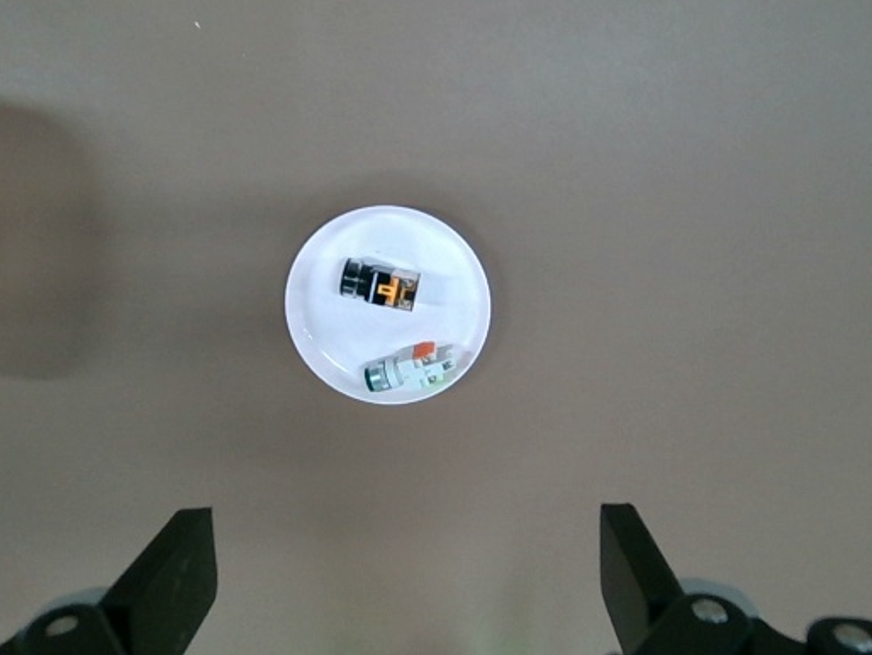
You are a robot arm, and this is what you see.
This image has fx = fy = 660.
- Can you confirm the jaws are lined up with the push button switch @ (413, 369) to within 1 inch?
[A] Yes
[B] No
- [B]
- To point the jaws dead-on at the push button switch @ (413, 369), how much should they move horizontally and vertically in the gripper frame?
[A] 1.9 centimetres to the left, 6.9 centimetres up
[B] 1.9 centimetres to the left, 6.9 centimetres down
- [B]
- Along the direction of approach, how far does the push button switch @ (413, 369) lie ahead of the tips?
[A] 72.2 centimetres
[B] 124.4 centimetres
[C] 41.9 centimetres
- [C]
